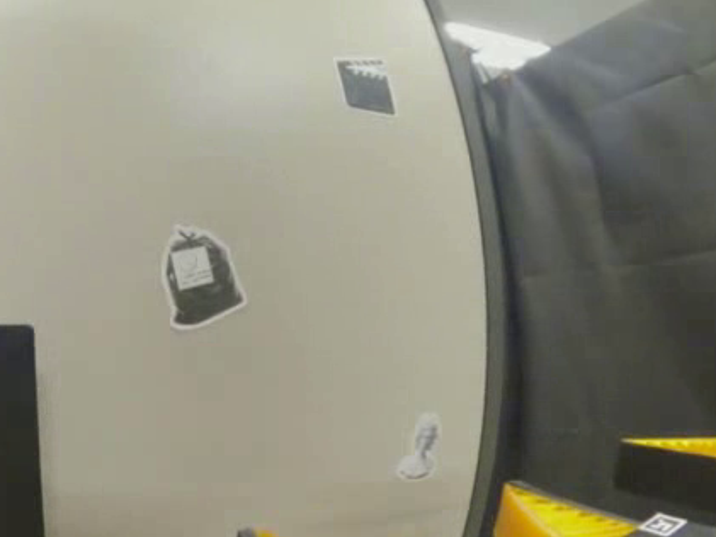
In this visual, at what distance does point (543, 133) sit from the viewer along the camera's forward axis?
118.4 cm

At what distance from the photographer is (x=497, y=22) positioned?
315.2 cm

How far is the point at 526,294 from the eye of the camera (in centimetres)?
101.0

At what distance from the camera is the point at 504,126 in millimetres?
1188

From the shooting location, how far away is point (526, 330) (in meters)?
0.99

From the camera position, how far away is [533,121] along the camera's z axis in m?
1.20

